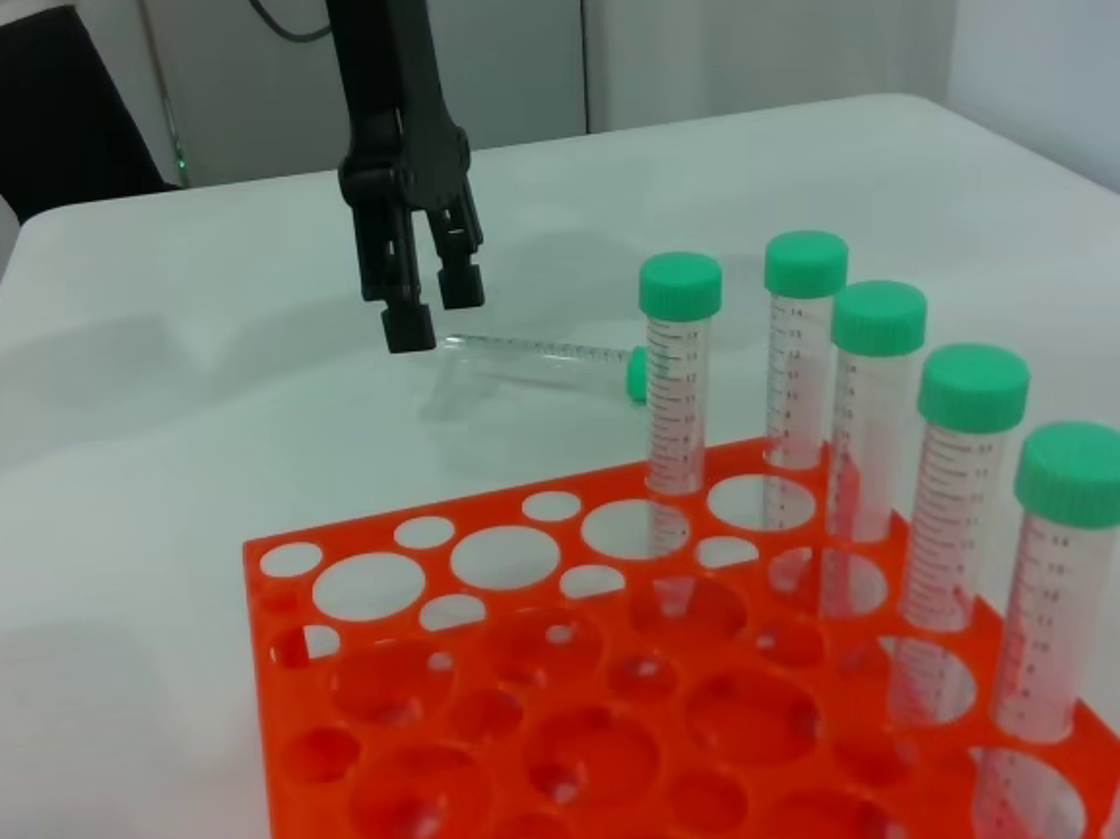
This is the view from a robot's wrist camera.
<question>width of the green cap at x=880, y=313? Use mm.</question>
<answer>21 mm</answer>
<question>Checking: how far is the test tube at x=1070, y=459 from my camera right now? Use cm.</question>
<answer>22.4 cm</answer>
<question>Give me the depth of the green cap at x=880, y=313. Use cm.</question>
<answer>28.4 cm</answer>
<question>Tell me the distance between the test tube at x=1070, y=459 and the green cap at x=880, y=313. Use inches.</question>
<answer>2.8 in</answer>
